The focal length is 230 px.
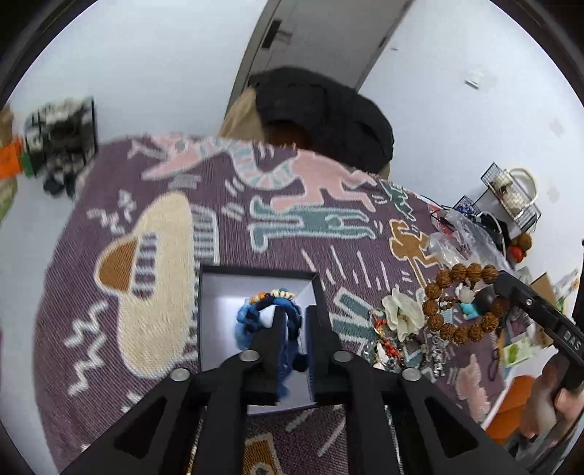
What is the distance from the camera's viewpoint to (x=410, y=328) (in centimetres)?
26.6

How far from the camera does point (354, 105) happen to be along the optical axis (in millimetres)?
547

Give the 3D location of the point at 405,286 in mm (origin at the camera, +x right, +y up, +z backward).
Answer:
(183, -54, -336)

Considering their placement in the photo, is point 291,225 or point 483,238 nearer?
point 291,225

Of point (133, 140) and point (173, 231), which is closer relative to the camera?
point (173, 231)

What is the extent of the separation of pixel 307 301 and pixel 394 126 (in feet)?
4.499

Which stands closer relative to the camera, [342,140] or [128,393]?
[128,393]

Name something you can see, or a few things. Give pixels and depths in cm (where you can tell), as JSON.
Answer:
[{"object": "blue bead bracelet", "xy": [252, 314]}, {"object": "white fabric flower", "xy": [402, 311], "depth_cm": 27.0}]

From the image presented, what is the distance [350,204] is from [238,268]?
297 mm

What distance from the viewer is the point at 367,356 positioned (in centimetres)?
23.4

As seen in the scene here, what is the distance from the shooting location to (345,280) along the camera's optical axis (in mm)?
292

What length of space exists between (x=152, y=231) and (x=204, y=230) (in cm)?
6.5

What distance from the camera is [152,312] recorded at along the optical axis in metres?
0.176

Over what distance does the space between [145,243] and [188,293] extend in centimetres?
8.0

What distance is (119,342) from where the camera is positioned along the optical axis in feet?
0.477

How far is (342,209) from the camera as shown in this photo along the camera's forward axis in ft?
1.279

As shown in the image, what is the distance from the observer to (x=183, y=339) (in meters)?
0.176

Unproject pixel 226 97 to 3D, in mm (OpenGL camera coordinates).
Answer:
(-462, 1071, -1220)
